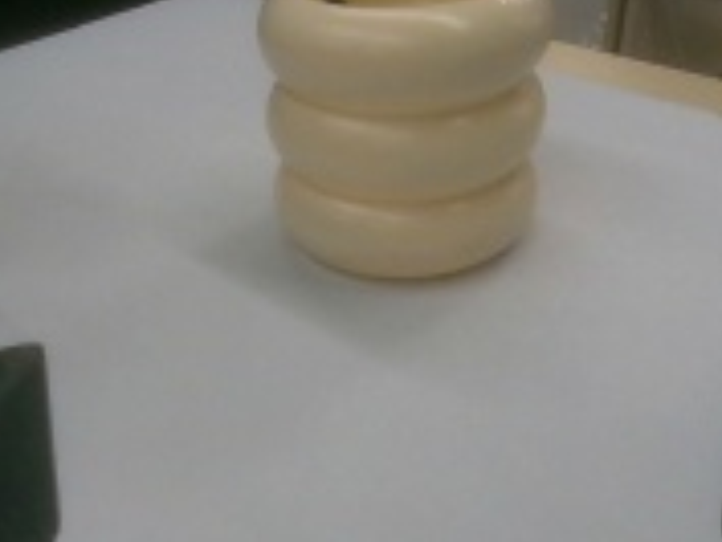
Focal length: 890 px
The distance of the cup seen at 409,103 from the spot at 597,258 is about 10.2 cm.
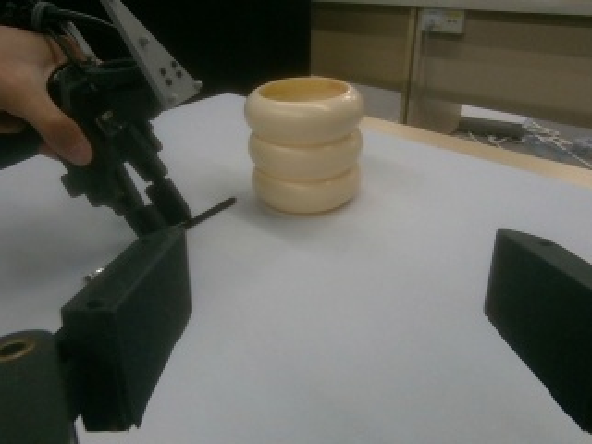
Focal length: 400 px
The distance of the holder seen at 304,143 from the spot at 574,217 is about 24.0 cm.
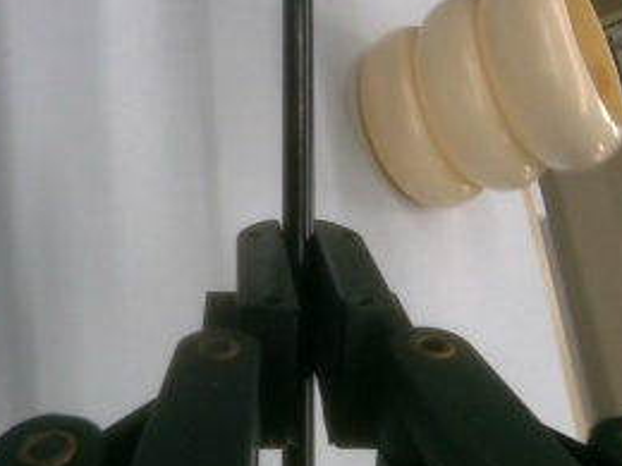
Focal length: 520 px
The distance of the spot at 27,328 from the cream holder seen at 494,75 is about 20.4 cm.
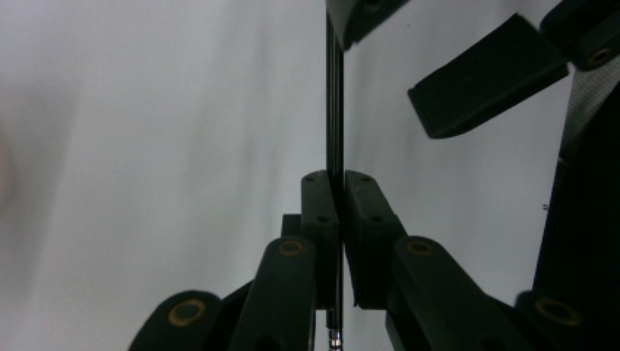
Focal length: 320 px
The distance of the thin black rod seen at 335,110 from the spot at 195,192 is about 9.4 cm.
